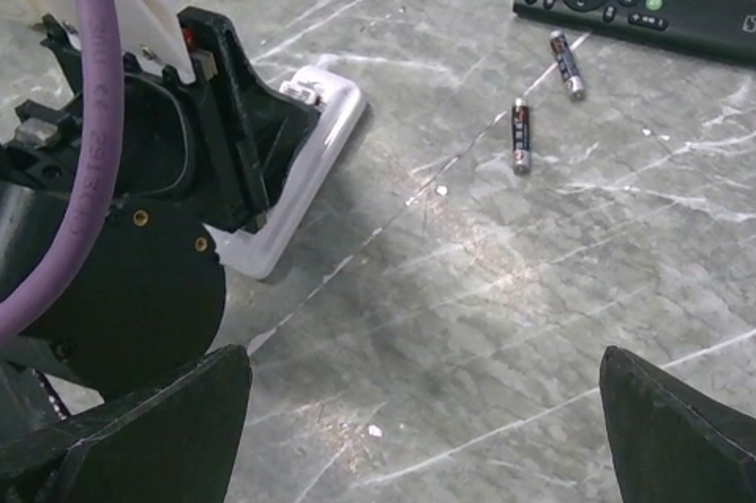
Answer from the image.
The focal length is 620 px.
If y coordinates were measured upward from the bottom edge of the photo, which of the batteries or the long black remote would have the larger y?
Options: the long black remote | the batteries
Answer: the long black remote
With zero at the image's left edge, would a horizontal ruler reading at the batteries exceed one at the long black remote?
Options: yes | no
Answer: no
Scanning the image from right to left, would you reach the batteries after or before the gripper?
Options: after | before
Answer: before
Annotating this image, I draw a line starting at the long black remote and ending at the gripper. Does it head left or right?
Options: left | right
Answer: left
